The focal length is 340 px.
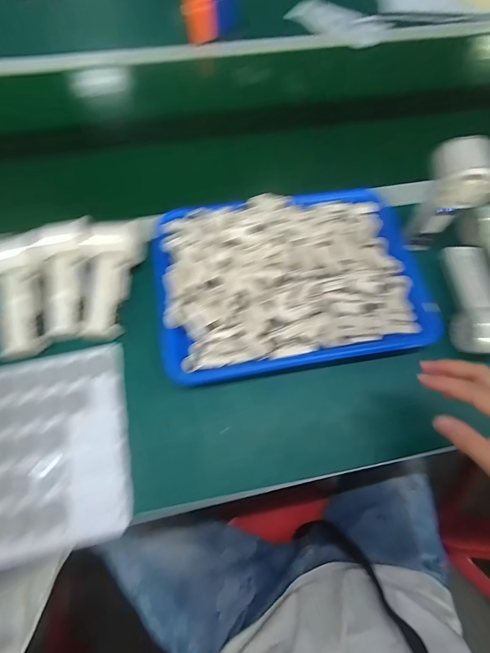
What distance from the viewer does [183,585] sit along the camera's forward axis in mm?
478

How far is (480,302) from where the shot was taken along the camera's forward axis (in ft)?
1.443

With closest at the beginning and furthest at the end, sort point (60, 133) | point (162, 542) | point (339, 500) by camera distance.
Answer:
point (162, 542)
point (339, 500)
point (60, 133)

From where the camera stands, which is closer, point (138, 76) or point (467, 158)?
point (467, 158)

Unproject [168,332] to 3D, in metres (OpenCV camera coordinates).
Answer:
(-0.091, 0.006, 0.413)

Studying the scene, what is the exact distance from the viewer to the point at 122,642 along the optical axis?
0.852 meters

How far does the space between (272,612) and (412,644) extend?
0.537ft

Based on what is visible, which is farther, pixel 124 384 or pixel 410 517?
pixel 410 517

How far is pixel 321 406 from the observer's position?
0.440 meters

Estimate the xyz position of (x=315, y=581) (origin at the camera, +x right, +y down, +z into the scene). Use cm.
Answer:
(9.5, 33.6, 46.2)

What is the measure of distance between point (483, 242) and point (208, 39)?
0.662m

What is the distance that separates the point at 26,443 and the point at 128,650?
0.789 m

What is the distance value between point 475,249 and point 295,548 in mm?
504

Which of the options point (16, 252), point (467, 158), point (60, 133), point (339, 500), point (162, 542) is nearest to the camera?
point (467, 158)

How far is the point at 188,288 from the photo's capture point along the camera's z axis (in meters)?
0.411

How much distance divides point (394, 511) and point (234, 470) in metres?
0.285

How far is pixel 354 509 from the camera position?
547 millimetres

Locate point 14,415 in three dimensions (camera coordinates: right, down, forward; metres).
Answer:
(-0.259, 0.100, 0.397)

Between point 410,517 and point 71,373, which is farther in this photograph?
point 410,517

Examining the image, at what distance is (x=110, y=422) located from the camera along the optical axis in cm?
39.7

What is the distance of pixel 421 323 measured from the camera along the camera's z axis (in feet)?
1.426

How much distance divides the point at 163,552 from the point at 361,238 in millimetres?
525

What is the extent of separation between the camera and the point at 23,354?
15.79 inches
